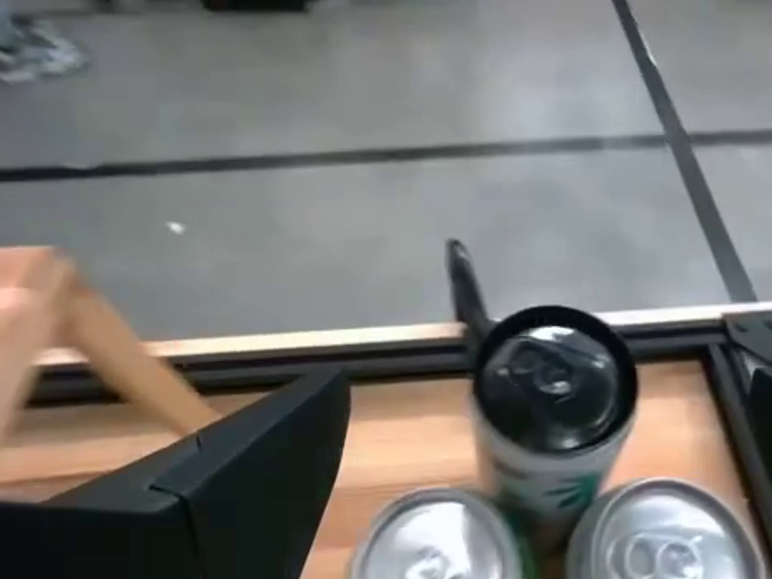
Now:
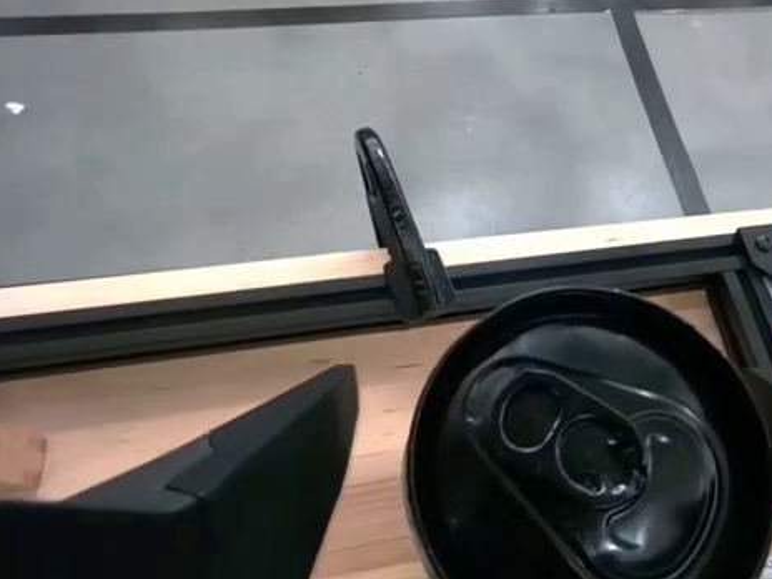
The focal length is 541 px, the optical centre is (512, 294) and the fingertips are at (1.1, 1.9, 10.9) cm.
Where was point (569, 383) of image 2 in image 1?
[547, 346]
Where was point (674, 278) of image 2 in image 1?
[672, 348]
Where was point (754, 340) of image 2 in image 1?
[732, 397]
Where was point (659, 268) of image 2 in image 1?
[662, 341]
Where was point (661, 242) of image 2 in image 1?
[666, 322]
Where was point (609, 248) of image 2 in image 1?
[628, 325]
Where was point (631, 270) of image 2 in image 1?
[641, 341]
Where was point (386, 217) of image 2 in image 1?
[464, 298]
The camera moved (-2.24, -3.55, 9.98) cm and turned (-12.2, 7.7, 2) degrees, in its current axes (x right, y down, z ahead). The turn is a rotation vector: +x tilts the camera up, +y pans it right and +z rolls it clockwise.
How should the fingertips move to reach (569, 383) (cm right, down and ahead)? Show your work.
Same point in image 1: (547, 346)
Lens distortion: small
With the camera's turn undone = (547, 346) rotated by (12.2, -7.7, -2) degrees = (474, 230)
Disparity in y = 230 - 383 = -153 px
Pixels from centre = 230 - 294 = -64 px
Depth = (focal length * move down - pixels from centre * move ahead) / disparity = (541 * (-3.55) - (-64) * 9.98) / (-153) = (-1920.55 - (-638.72)) / (-153) = -1281.83 / (-153) = 8.4 cm
Right of the camera = (x - centre x) * depth / focal length = (569 - 512) * 8.4 / 541 = 0.9 cm
Down from the camera = (y - centre y) * depth / focal length = (383 - 294) * 8.4 / 541 = 1.4 cm
Offset = (right, down, depth) - fingertips = (0.9, 1.4, 8.4) - (1.1, 1.9, 10.9) = (-0.2, -0.5, -2.5) cm
If I closed now, would that point be between the fingertips? maybe
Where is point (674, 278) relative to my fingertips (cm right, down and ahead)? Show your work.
Same point in image 1: (672, 348)
Lens distortion: small
With the camera's turn undone = (672, 348) rotated by (12.2, -7.7, -2) degrees = (595, 228)
Disparity in x = 595 - 674 = -79 px
Pixels from centre = 595 - 512 = 83 px
Depth = (focal length * move right - pixels from centre * move ahead) / disparity = (541 * (-2.24) - 83 * 9.98) / (-79) = (-1211.84 - 828.34) / (-79) = -2040.18 / (-79) = 25.8 cm
Right of the camera = (x - centre x) * depth / focal length = (674 - 512) * 25.8 / 541 = 7.7 cm
Down from the camera = (y - centre y) * depth / focal length = (278 - 294) * 25.8 / 541 = -0.8 cm
Offset = (right, down, depth) - fingertips = (7.7, -0.8, 25.8) - (1.1, 1.9, 10.9) = (6.6, -2.7, 14.9) cm
If I closed now, would that point be between the fingertips? no
